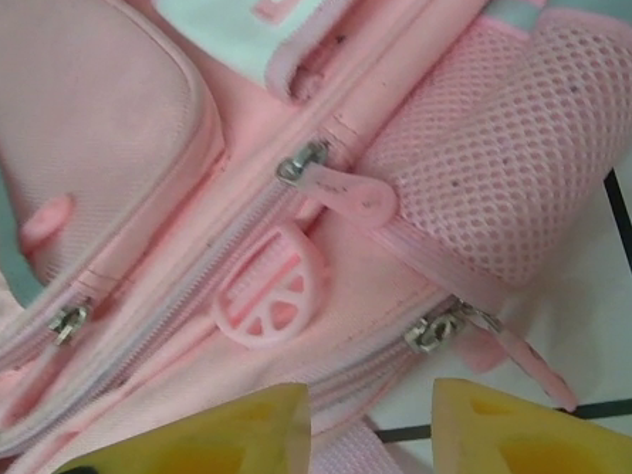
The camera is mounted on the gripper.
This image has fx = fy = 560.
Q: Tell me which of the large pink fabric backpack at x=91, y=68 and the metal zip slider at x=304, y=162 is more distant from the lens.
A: large pink fabric backpack
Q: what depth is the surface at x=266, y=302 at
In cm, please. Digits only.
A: 16
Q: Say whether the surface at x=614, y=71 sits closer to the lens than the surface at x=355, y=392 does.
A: Yes.
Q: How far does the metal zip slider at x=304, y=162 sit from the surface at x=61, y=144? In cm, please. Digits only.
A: 12
